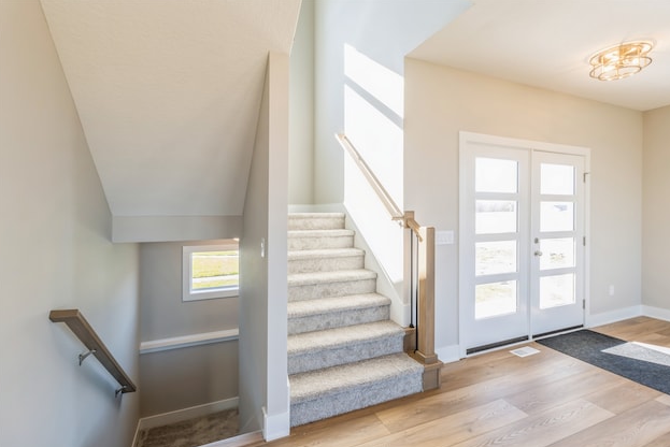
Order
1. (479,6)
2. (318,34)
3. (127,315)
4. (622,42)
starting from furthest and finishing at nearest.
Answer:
(318,34)
(127,315)
(622,42)
(479,6)

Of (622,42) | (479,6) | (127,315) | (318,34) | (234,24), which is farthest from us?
(318,34)

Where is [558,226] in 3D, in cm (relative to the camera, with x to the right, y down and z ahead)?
(253, 3, 366)

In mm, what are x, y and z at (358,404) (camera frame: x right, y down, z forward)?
(167, 1271, 2274)

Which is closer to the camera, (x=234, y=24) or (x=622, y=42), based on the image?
(x=234, y=24)

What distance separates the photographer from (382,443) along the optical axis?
6.37 feet

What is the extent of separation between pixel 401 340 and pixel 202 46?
251 centimetres

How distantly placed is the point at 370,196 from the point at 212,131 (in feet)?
5.28

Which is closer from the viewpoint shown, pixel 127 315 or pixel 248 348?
pixel 248 348

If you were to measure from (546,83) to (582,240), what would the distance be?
1855 millimetres

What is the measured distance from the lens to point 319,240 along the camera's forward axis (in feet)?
11.5

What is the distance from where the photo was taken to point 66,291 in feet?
6.09

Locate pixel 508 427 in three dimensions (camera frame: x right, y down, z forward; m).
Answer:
(1.11, 1.30, 2.06)

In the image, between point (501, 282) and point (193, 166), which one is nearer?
point (193, 166)

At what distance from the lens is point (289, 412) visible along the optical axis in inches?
81.9

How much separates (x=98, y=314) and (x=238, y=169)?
58.6 inches

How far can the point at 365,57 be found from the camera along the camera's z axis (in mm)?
3449

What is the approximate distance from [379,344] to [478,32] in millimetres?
2536

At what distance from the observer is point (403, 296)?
2.78 m

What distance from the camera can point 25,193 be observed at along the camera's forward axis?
1.42 m

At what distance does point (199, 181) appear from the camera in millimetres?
2667

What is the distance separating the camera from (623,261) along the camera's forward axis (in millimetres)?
4135

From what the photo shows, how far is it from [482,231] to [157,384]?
441 cm
